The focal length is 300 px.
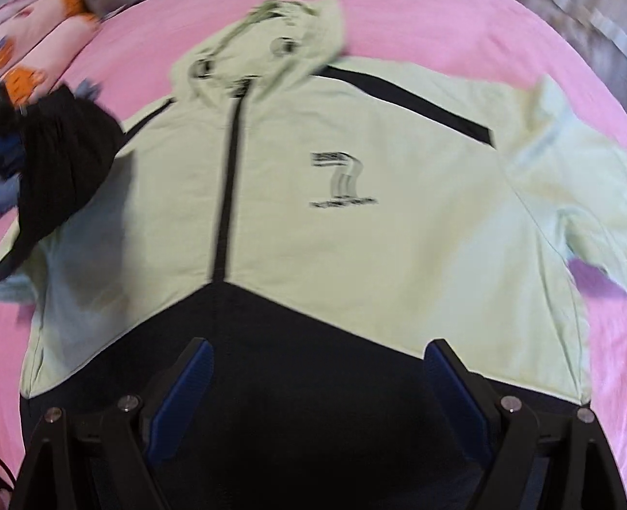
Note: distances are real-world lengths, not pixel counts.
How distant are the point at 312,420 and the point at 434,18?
57.2 cm

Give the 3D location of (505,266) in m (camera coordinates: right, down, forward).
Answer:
(0.134, 0.008, 0.176)

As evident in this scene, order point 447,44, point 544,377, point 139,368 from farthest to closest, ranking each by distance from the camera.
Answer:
point 447,44 > point 139,368 > point 544,377

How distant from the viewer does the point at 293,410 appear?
16.6 cm

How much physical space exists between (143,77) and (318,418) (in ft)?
1.875

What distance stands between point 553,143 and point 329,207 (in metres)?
0.229

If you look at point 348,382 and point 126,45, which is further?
point 126,45

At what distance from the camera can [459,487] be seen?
0.128 m

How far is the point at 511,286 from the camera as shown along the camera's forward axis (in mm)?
171

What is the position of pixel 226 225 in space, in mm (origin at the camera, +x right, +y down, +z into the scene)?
(-69, -23, 228)

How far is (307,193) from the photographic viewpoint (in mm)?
229

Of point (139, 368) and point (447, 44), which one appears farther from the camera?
point (447, 44)

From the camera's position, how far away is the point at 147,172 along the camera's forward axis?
0.267 m

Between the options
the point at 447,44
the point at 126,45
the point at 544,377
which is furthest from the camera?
the point at 126,45

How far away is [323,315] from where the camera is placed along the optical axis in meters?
0.190

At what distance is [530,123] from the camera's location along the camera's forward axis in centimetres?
20.5

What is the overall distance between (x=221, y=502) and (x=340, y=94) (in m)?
0.366

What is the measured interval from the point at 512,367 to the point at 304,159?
0.225 m

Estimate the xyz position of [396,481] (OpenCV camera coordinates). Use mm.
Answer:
(50, 139, 138)

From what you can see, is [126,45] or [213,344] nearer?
[213,344]

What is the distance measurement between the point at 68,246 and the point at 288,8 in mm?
483

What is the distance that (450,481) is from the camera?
0.131m

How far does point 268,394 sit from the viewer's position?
0.173 metres
